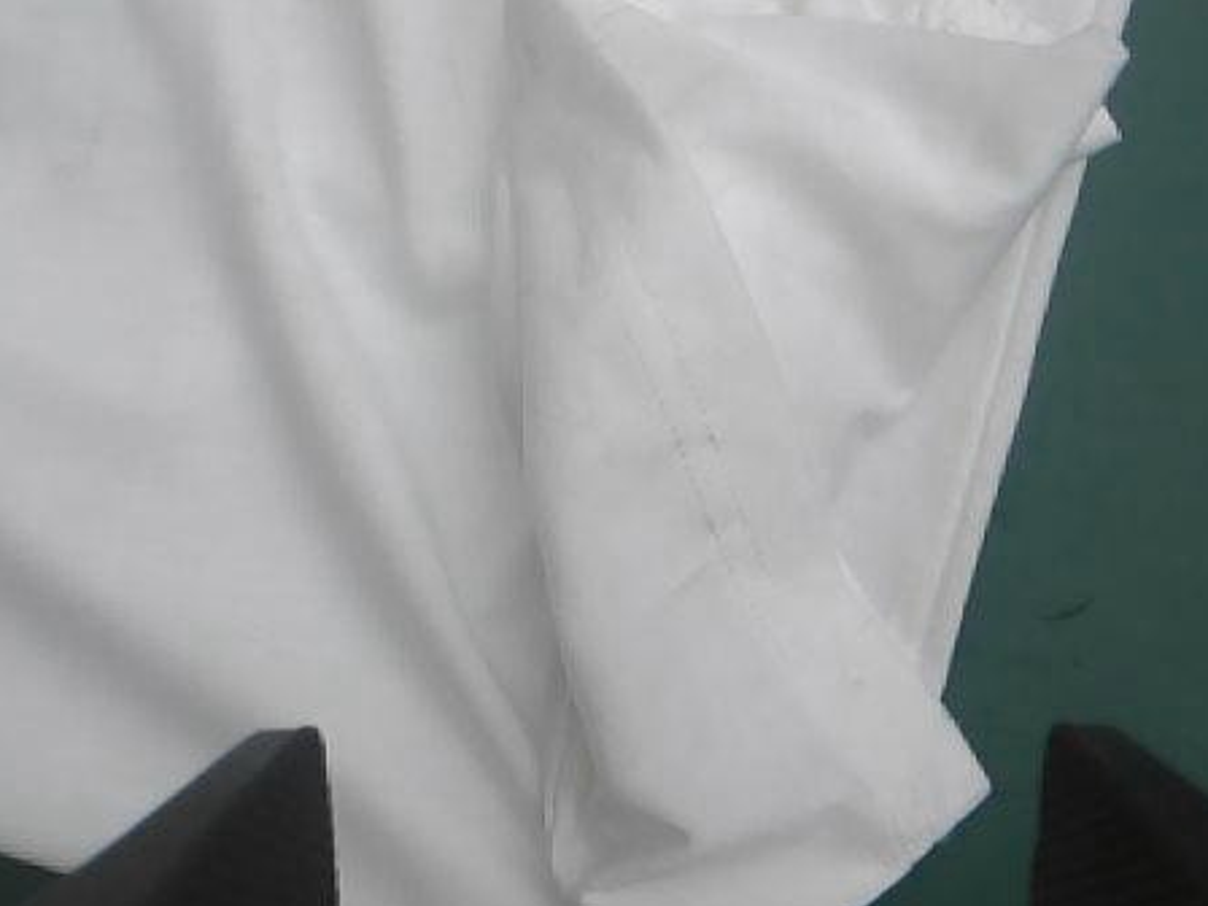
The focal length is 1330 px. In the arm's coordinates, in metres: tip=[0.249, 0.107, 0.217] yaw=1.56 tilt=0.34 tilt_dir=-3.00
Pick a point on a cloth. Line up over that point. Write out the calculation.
Cloth: pixel (438, 324)
Spot straight below the gripper: (699, 647)
Error right in the picture ≈ -0.052 m
Error up in the picture ≈ 0.056 m
Picture right, in the arm's axes = (cos(yaw), sin(yaw)) = (cos(1.56), sin(1.56)) = (0.011, 1.000)
Picture up, in the arm's axes = (-sin(yaw), cos(yaw)) = (-1.000, 0.011)
Move = error right × picture right + error up × picture up = -0.052 × (0.011, 1.000) + 0.056 × (-1.000, 0.011) = (-0.057, -0.051) m
New position = tip + move = (0.249, 0.107) + (-0.057, -0.051) = (0.192, 0.056) m
Length of the move = √((-0.057)² + (-0.051)²) = 0.076 m
Lined up before moving (within 0.02 m)? 0.076 ≥ 0.02, so no
